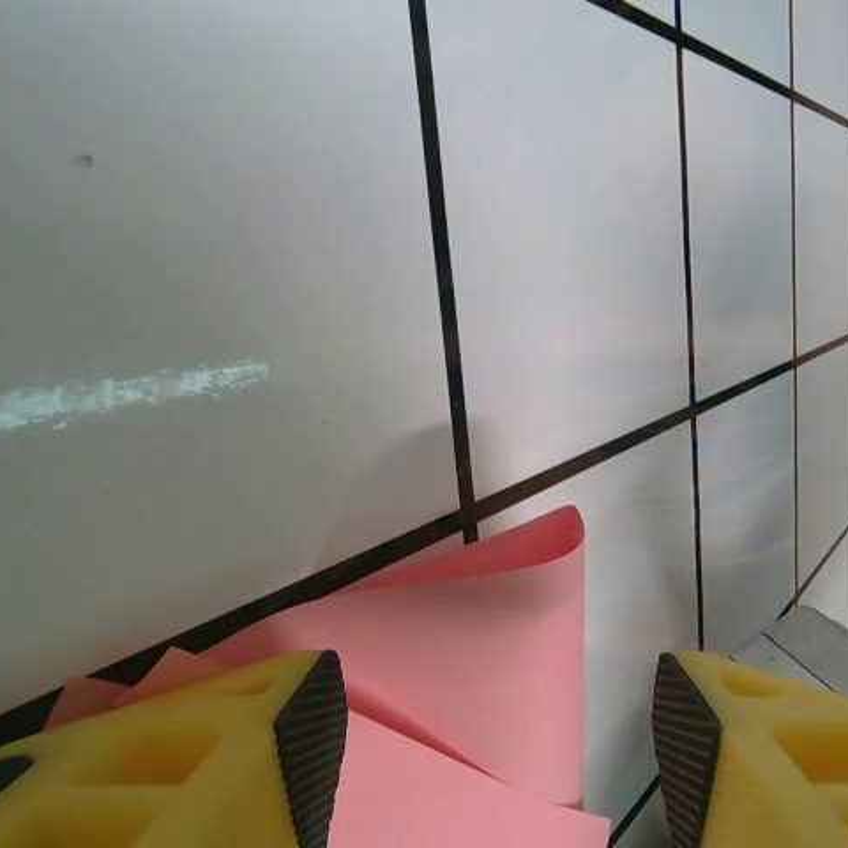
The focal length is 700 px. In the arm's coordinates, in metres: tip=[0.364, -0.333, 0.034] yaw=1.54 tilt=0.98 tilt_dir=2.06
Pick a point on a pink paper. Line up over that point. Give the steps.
Pink paper: pixel (461, 645)
Going straight down, the gripper lands at: (389, 648)
Error right in the image ≈ 0.016 m
Error up in the image ≈ -0.004 m
Image right, in the arm's axes = (cos(yaw), sin(yaw)) = (cos(1.54), sin(1.54)) = (0.031, 1.000)
Image up, in the arm's axes = (-sin(yaw), cos(yaw)) = (-1.000, 0.031)
Move = error right * image right + error up * image up = 0.016 * (0.031, 1.000) + (-0.004) * (-1.000, 0.031) = (0.004, 0.016) m
Goal = tip + move = (0.364, -0.333) + (0.004, 0.016) = (0.368, -0.317) m
Distance to move = sqrt(0.004^2 + 0.016^2) = 0.016 m
Lined up to begin with (within 0.02 m)? 0.016 < 0.02, so yes
